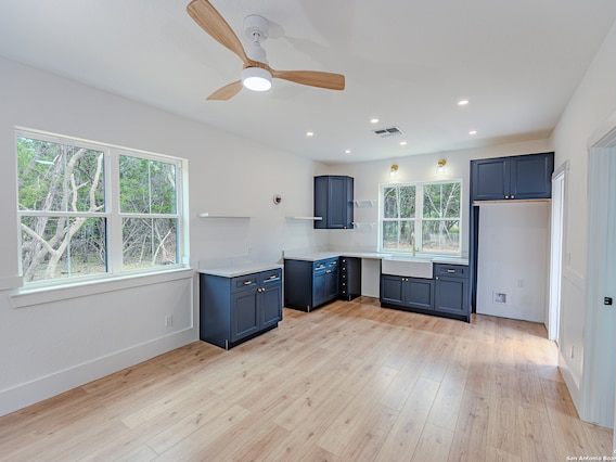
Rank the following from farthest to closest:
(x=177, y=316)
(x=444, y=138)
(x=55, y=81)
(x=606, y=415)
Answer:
1. (x=444, y=138)
2. (x=177, y=316)
3. (x=55, y=81)
4. (x=606, y=415)

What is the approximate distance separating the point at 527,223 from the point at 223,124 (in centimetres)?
459

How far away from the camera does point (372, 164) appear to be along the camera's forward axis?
5.78 metres

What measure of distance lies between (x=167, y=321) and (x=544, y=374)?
13.2 ft

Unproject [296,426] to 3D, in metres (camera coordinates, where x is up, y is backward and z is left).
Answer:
(-1.44, -2.14, 0.08)

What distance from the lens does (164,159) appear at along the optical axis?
3469mm

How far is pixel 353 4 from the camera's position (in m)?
1.64

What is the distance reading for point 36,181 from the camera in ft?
8.42

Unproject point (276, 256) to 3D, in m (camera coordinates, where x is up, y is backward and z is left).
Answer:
(-0.43, -4.97, 0.54)

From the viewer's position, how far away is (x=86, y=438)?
2028 millimetres

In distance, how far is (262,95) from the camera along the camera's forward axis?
9.36 feet

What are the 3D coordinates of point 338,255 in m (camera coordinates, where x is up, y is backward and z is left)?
(-0.45, -5.40, -0.58)

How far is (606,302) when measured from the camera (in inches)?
79.7

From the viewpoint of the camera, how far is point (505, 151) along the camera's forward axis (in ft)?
14.6

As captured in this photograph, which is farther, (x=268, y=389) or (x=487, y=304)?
(x=487, y=304)

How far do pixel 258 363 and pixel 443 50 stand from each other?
10.6 feet

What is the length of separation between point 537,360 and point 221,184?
4.29 meters

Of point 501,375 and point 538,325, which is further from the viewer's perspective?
point 538,325

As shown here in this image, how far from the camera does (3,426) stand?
215cm

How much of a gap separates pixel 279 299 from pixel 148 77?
2909 mm

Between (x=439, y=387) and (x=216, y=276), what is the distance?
2.59 meters

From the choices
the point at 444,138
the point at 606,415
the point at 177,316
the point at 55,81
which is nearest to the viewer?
the point at 606,415

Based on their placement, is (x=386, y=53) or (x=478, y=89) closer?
(x=386, y=53)
